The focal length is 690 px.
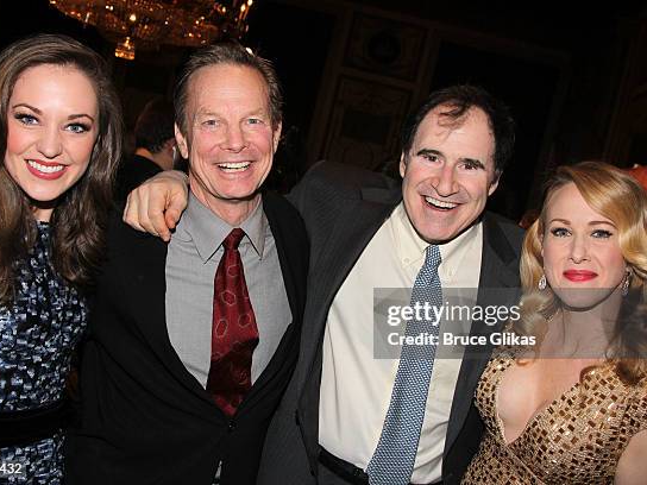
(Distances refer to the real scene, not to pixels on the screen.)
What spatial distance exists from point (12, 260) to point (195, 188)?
623mm

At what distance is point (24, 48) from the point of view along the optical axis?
180 cm

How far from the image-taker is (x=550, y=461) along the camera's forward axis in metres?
1.91

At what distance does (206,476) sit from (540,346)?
1060 mm

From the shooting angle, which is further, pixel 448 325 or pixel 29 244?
pixel 448 325

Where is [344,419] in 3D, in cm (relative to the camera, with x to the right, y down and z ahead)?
(7, 56, 217)

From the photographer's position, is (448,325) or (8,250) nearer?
(8,250)

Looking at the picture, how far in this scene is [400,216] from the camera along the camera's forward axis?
7.66ft

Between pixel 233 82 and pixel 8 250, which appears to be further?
pixel 233 82

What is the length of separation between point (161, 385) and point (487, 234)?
114 centimetres

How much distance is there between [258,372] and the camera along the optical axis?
6.88 ft

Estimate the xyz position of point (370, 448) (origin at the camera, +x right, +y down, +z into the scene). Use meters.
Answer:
(0.15, 0.64, 2.15)

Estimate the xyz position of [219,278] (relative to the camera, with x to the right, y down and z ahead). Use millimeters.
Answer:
(-308, 107, 2037)

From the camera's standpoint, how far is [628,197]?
75.9 inches

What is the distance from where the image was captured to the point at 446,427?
2167 millimetres

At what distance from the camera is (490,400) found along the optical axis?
6.74 ft

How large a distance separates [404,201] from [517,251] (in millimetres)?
403

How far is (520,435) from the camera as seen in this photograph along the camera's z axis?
2.00 metres

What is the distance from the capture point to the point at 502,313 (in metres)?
2.16

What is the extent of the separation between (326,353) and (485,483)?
24.2 inches

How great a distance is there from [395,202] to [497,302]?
489mm
